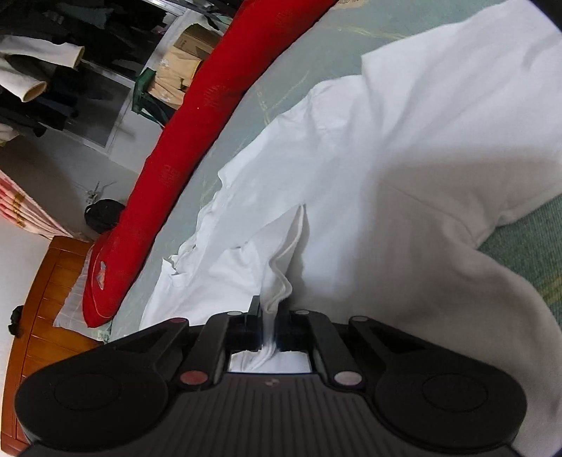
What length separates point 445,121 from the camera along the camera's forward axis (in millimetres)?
92

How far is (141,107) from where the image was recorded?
1.47 metres

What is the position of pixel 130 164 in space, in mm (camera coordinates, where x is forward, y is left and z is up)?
(2275, 1425, 781)

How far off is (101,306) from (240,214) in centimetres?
101.0

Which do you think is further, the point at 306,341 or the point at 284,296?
the point at 284,296

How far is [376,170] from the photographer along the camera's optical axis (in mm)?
116

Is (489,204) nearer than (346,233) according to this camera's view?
Yes

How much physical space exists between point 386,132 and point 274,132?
0.399 feet

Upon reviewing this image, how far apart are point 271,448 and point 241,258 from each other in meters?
0.14

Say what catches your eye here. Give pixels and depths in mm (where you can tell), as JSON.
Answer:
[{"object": "sleeve hem", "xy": [281, 281], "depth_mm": 123}, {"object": "T-shirt", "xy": [403, 158], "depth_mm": 104}, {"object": "wooden headboard", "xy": [38, 316]}]

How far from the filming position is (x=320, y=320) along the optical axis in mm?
88

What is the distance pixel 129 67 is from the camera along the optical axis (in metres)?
1.62

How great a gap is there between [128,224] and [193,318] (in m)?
0.54

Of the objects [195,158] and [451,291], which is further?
[195,158]

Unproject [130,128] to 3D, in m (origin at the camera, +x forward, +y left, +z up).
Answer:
(2.007, 1.311, 1.052)

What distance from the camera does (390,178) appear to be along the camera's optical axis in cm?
10.6

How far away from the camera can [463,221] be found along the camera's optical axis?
0.233ft

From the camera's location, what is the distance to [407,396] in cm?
4.8
